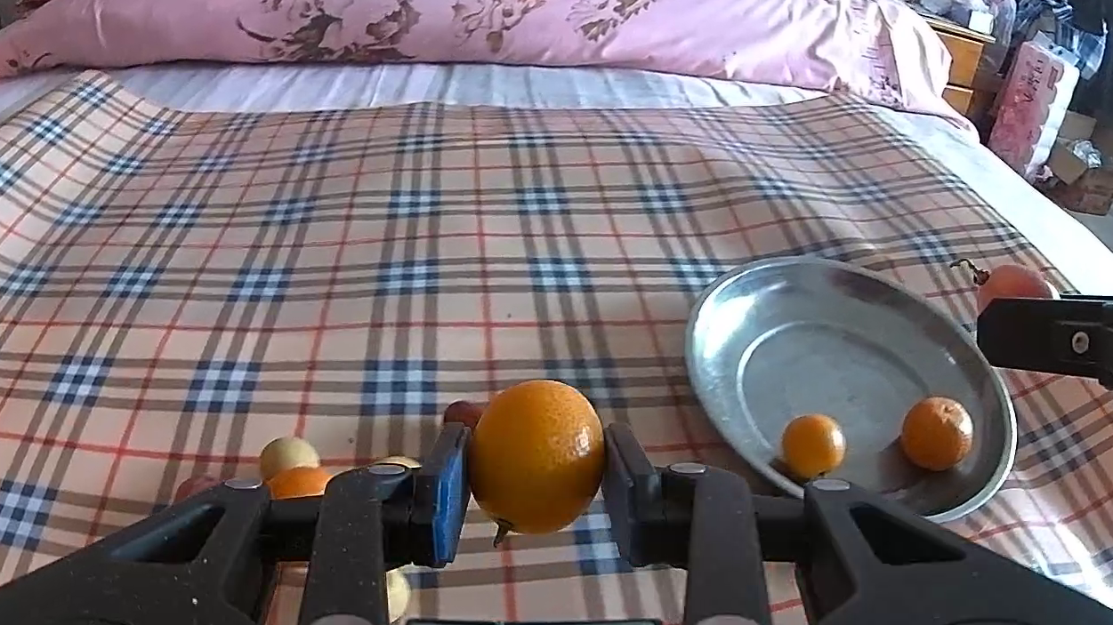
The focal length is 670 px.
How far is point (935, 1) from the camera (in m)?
1.928
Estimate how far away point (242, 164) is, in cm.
56.1
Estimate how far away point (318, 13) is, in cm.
76.9
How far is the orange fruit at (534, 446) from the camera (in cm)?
14.5
